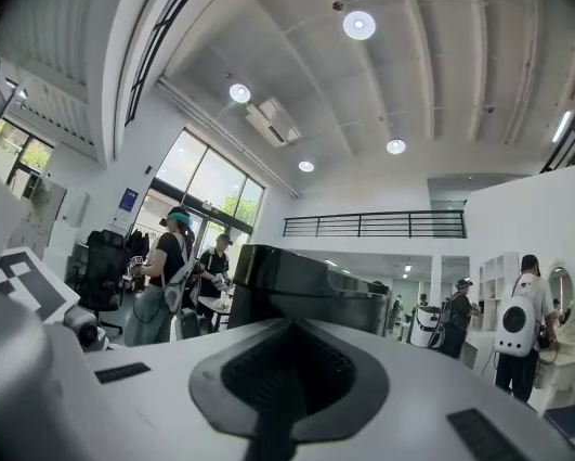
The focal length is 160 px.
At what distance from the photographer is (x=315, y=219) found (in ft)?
19.726

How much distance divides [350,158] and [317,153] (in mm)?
1258

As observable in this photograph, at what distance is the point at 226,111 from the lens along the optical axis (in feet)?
13.669

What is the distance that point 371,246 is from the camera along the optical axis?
4496 mm

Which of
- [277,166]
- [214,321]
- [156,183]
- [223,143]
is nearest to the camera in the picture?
[214,321]

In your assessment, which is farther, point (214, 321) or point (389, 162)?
point (389, 162)

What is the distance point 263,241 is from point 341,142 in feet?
14.632

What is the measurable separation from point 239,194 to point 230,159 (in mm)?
1208

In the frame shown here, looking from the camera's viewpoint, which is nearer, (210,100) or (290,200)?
(210,100)

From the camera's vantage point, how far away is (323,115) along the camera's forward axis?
4.426 m

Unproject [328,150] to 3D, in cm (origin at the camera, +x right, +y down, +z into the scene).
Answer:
(149.0, -297.5, 563.0)

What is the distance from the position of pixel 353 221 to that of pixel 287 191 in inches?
119.29

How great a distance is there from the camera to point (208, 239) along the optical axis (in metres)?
4.641

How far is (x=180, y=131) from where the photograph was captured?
3664 mm

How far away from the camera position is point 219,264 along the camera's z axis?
2.320 meters

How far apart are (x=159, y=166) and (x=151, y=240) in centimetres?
179.6

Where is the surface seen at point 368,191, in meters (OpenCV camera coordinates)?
(2.729, -1.342, 5.111)

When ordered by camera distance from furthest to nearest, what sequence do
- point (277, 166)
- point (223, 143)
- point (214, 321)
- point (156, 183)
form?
point (277, 166) > point (223, 143) > point (156, 183) > point (214, 321)

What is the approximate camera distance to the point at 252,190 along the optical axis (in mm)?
6004

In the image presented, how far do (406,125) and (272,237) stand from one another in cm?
594.0

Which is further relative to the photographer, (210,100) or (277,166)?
(277,166)

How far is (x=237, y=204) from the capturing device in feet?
17.972

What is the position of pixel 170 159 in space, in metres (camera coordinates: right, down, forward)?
(-3.131, -1.898, 3.735)
